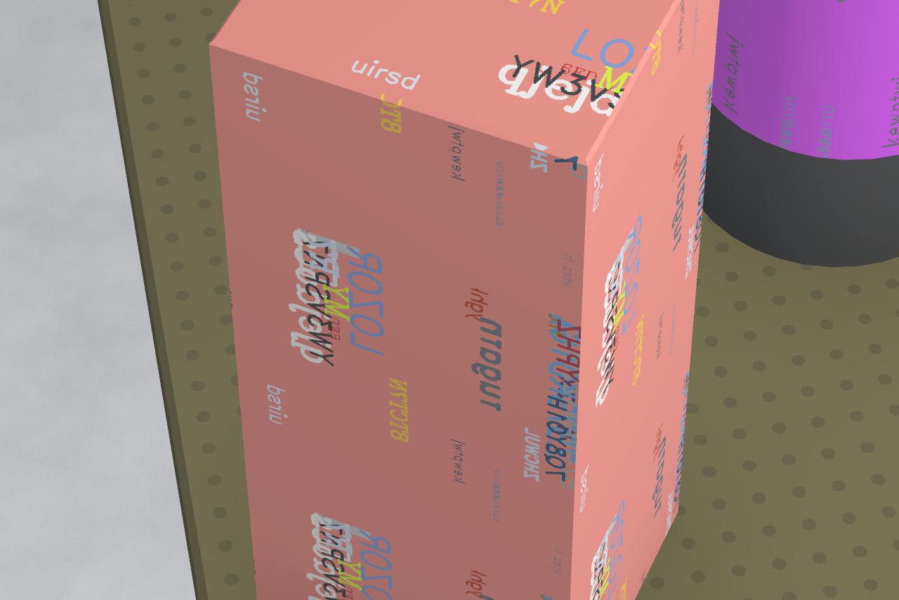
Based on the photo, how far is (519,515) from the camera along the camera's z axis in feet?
2.232

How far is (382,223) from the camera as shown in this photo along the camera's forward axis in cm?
62.8

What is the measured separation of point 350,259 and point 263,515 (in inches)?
3.94

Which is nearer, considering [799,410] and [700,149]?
[700,149]

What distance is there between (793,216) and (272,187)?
0.217 meters

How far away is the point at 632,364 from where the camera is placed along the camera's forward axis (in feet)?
2.230

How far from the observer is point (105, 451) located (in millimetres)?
1707

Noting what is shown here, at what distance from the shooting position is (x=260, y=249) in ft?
2.134

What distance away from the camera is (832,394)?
80.2 centimetres

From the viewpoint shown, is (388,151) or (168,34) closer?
(388,151)

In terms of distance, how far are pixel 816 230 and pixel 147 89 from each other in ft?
0.593

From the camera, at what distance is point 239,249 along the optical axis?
2.144 feet

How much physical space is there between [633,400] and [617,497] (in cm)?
2.7

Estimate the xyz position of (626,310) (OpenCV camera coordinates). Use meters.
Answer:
(0.035, 0.002, 0.658)

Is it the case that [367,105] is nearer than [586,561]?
Yes

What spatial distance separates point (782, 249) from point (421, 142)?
238 mm

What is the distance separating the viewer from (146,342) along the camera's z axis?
175.3 centimetres

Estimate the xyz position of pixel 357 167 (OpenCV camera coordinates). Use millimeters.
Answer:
(-17, -25, 619)

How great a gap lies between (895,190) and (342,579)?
17.8cm

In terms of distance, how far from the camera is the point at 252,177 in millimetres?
635

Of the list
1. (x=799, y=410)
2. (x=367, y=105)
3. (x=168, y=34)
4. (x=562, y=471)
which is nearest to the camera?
(x=367, y=105)

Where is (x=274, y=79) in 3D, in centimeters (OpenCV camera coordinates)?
(-3.2, -4.1, 61.0)

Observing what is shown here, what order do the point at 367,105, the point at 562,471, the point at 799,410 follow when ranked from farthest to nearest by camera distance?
the point at 799,410, the point at 562,471, the point at 367,105
